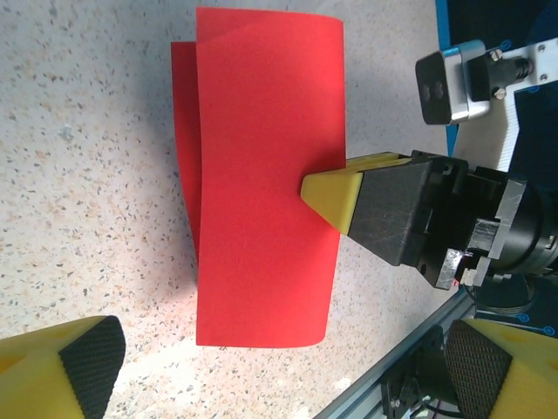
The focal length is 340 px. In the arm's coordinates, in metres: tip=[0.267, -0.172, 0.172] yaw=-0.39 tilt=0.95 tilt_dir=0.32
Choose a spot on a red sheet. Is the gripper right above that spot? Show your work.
Red sheet: pixel (272, 78)
Going straight down, the gripper lands at: (91, 281)
Offset right in the image ≈ 0.054 m
Offset up in the image ≈ 0.113 m
Image right, in the arm's axes = (cos(yaw), sin(yaw)) = (cos(-0.39), sin(-0.39)) = (0.925, -0.380)
Image up, in the arm's axes = (-sin(yaw), cos(yaw)) = (0.380, 0.925)
Move = offset right · image right + offset up · image up = 0.054 · (0.925, -0.380) + 0.113 · (0.380, 0.925) = (0.093, 0.084) m
Goal = tip + move = (0.267, -0.172) + (0.093, 0.084) = (0.360, -0.088) m
Length of the move = √(0.093² + 0.084²) = 0.125 m
Lined up (within 0.02 m)? 0.125 ≥ 0.02, so no
